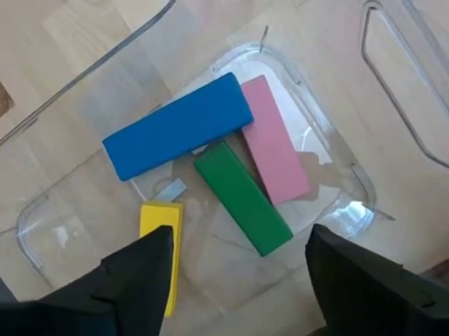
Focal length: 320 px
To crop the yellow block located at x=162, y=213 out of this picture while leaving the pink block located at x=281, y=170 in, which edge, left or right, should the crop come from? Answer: left
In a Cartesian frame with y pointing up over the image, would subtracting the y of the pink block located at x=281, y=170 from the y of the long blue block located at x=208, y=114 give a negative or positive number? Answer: positive
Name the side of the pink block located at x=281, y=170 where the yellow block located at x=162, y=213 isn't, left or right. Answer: right
